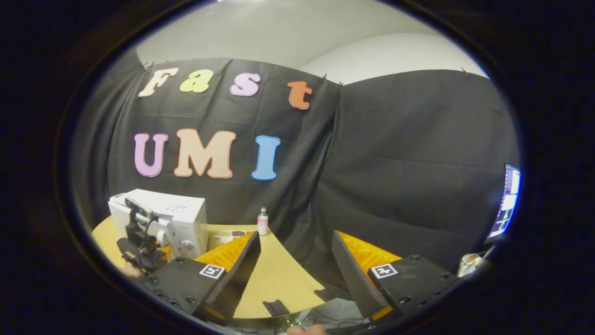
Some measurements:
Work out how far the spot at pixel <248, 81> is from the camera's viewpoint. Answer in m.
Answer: 0.820
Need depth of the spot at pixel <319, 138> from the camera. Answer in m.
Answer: 1.061
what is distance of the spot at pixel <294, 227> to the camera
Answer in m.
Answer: 1.173
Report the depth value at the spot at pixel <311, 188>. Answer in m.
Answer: 1.123
